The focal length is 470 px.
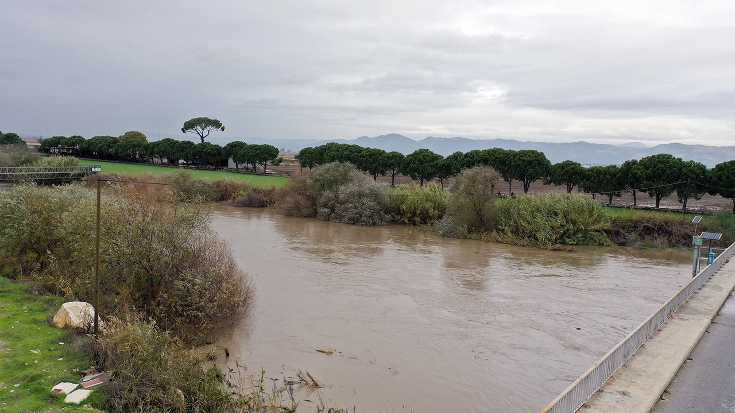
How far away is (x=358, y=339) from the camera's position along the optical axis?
14078 millimetres

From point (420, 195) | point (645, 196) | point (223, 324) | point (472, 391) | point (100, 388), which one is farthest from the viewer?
point (645, 196)

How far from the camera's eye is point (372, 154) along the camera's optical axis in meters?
62.3

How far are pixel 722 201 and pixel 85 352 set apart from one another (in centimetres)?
5250

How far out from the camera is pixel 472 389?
11.2 metres

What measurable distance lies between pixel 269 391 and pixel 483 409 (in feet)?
16.0

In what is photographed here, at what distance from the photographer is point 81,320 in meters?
12.0

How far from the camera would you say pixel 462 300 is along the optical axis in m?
18.6

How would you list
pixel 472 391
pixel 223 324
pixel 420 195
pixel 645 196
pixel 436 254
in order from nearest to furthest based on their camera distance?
pixel 472 391 < pixel 223 324 < pixel 436 254 < pixel 420 195 < pixel 645 196

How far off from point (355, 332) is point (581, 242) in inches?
902

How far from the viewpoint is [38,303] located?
13594 millimetres

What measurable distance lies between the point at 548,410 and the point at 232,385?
6.26m

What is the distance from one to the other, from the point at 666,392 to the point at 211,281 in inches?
443

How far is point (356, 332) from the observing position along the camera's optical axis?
48.2ft

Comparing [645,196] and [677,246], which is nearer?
[677,246]

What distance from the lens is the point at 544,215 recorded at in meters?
31.8

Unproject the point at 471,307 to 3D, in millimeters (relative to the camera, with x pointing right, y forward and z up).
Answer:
(3957, 17688, -3826)

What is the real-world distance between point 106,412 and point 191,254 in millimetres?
6454

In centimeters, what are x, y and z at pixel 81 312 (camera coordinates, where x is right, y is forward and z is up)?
(-753, 1227, -281)

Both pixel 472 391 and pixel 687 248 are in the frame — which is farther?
pixel 687 248

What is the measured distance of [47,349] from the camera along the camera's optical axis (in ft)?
34.3

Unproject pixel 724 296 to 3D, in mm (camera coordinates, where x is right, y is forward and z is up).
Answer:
(11420, 14906, -2876)

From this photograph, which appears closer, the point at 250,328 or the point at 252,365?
the point at 252,365
